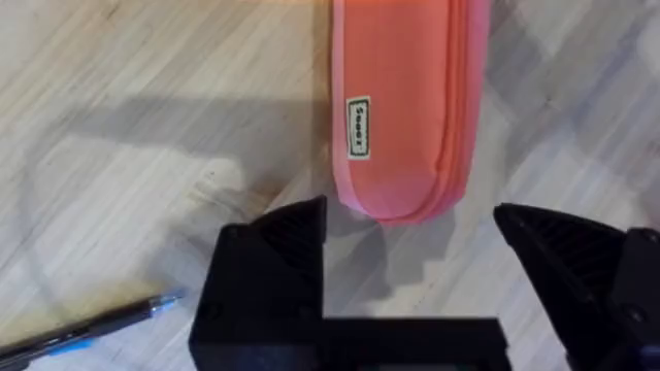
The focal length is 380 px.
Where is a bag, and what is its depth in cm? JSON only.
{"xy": [408, 42], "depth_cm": 19.6}
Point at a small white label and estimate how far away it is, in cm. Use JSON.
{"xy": [358, 104], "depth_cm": 22.9}
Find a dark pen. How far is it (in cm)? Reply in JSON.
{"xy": [72, 338], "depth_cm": 22.4}
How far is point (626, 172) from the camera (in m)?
0.345
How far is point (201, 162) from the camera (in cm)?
24.3
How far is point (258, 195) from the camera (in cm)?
25.4
